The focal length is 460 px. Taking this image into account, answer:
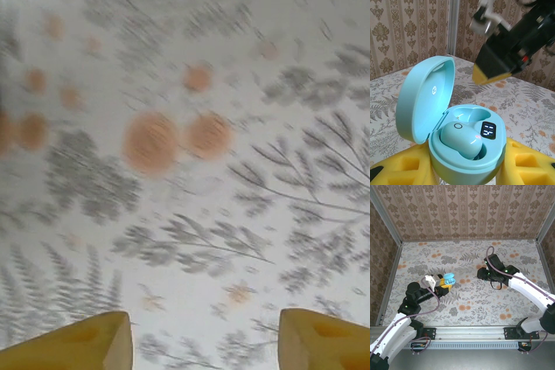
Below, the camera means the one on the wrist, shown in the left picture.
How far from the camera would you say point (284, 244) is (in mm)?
264

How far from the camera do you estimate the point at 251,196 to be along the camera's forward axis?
0.27m

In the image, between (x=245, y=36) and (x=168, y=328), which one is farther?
(x=168, y=328)

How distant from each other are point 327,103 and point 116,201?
15.4 cm

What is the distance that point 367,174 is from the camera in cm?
24.4

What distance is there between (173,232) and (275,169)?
78 millimetres

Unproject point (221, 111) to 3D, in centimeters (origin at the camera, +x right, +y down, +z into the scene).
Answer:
(2.3, -4.6, 28.3)

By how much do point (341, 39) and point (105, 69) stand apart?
0.16m

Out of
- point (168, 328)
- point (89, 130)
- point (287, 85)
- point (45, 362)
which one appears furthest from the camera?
point (89, 130)

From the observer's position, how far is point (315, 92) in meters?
0.26

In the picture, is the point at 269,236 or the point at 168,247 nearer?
the point at 269,236

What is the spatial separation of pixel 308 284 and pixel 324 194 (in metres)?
0.05

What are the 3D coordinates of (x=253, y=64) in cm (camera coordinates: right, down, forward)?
(4.2, -7.3, 27.3)

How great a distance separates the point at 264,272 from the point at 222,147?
0.259 feet

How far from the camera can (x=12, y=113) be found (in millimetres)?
361

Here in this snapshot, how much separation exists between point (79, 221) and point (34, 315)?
0.08 m

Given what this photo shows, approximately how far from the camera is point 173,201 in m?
0.30

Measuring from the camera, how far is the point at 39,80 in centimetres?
34.9

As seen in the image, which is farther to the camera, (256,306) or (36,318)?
(36,318)

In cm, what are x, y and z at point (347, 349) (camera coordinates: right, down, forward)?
(2.6, 2.6, 7.3)

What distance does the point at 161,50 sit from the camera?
30.2 centimetres

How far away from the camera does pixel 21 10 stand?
35.9cm

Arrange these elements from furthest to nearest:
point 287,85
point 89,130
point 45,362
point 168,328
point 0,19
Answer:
point 0,19 → point 89,130 → point 168,328 → point 287,85 → point 45,362
